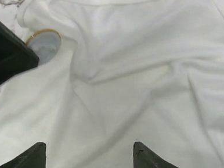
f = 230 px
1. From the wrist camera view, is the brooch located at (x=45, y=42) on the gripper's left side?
Yes
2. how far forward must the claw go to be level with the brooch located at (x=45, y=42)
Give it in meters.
Around 0.113 m forward.
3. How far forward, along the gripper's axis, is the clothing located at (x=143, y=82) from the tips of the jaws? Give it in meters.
Close to 0.101 m.
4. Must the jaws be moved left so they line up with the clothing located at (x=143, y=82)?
No
